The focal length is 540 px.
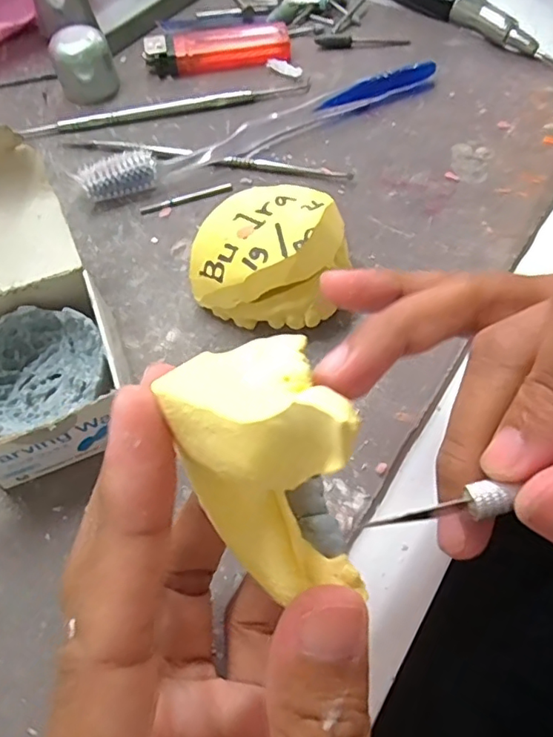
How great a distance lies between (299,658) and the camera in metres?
0.104

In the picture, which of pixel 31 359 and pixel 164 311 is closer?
pixel 31 359

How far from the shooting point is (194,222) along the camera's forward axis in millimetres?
250

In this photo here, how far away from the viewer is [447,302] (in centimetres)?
14.1

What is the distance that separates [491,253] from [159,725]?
206 mm

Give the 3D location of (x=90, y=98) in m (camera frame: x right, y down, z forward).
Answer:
(-0.100, -0.145, 0.293)

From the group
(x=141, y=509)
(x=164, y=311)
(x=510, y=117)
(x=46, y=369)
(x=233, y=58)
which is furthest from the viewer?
(x=233, y=58)

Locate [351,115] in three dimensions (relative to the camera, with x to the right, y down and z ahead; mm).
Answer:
(39, -130, 280)

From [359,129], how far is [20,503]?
0.230m

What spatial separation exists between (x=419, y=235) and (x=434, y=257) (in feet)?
0.045

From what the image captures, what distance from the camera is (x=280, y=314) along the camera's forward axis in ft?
0.675

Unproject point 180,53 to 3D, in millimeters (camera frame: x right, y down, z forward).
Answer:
(-52, -170, 294)

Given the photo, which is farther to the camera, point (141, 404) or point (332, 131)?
point (332, 131)

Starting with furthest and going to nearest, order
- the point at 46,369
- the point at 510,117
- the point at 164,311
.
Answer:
the point at 510,117 → the point at 164,311 → the point at 46,369

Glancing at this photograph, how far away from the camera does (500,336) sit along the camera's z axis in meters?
0.130

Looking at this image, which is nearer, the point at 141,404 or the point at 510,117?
the point at 141,404

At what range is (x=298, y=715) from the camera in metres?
0.102

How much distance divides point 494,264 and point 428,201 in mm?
44

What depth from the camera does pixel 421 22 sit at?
1.018 ft

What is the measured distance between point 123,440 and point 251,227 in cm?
12.9

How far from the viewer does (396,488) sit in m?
0.191

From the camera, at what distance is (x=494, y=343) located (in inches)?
5.12
